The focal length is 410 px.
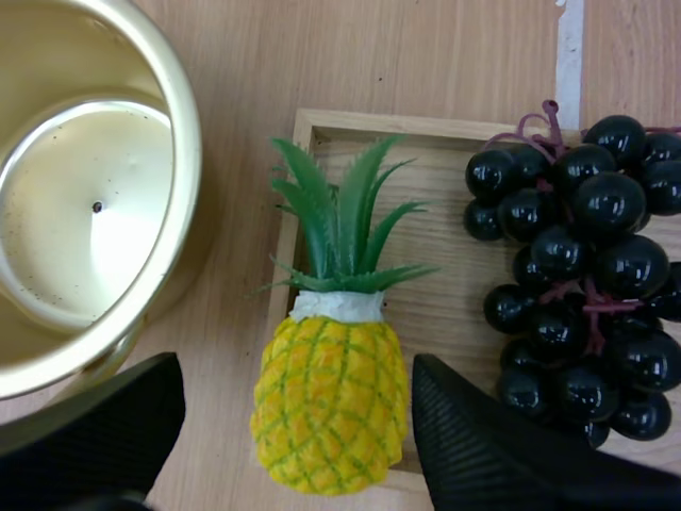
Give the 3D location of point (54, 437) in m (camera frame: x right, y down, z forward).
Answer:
(-0.048, 0.029, 0.067)

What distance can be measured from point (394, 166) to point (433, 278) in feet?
0.190

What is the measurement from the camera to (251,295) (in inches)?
8.19

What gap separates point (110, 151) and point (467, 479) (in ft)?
0.758

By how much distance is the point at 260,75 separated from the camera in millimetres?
221

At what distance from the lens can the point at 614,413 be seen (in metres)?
0.145

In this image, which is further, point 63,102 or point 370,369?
point 63,102

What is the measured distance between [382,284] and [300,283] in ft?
0.099

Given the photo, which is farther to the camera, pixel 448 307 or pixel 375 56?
pixel 375 56

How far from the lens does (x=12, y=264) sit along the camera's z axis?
21.6 cm

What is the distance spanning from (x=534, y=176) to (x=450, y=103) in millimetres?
67

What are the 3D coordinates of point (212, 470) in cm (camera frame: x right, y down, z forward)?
(-6.5, 10.3, 20.0)

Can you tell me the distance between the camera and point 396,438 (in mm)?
144

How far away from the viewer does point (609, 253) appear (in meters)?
0.130

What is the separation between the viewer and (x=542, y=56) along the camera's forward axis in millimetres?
208

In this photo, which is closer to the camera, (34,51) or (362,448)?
(362,448)

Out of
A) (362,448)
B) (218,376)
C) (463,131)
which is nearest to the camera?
(362,448)

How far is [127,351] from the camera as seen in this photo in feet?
0.506

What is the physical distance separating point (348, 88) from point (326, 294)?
0.405 feet

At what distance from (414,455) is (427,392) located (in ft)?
0.312

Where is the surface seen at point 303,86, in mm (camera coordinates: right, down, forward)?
(-22, -92, 218)

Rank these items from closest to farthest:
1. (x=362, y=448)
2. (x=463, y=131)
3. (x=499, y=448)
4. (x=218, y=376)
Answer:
1. (x=499, y=448)
2. (x=362, y=448)
3. (x=463, y=131)
4. (x=218, y=376)

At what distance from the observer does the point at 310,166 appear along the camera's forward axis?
0.472ft
